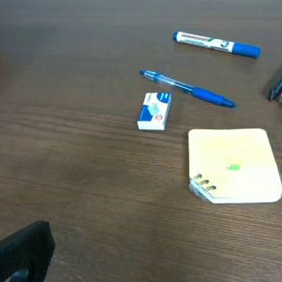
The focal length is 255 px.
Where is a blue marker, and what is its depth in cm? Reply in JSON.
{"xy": [216, 44], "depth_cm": 38.5}
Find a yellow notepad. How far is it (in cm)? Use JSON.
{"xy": [236, 165], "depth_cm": 23.9}
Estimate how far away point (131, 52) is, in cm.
41.2
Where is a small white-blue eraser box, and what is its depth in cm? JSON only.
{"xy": [154, 110], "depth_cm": 29.4}
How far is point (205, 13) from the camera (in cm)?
48.3
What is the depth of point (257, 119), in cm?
29.4
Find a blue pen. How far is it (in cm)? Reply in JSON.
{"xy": [186, 88], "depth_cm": 33.0}
